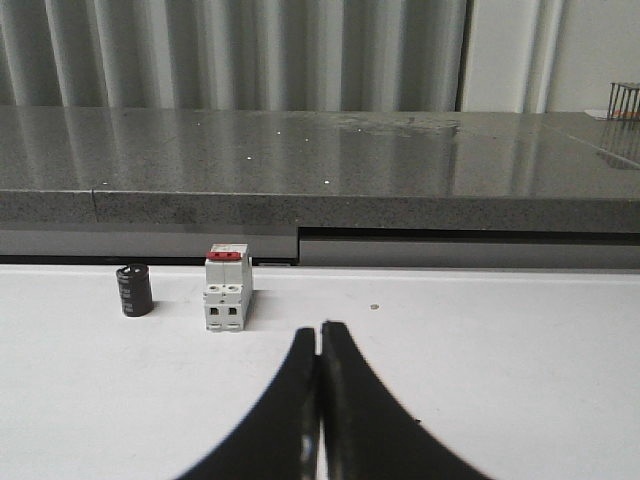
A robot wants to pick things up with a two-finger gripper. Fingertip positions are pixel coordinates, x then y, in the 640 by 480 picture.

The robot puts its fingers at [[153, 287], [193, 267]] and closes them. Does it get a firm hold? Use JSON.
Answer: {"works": false, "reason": "misses"}

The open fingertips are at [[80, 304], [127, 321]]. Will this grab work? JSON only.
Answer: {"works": false, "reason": "misses"}

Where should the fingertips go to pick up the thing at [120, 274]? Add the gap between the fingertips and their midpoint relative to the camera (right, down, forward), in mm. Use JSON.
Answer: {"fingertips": [[108, 301], [162, 291]], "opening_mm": 52, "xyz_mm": [-184, 69, 504]}

